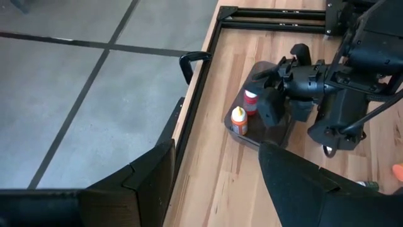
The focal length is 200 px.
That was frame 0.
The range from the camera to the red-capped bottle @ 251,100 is 460 millimetres.
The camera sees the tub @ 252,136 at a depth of 479 millimetres.
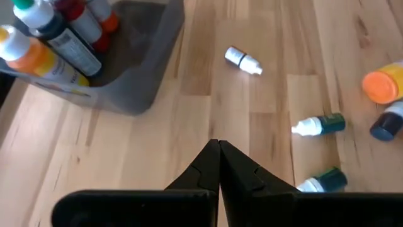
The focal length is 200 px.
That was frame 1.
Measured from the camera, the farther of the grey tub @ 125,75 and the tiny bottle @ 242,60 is the tiny bottle.
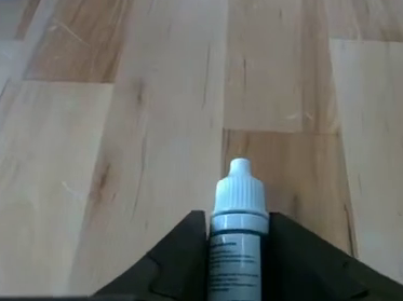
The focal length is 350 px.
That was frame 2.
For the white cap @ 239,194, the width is 14 millimetres.
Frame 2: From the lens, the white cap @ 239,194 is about 99 millimetres away.
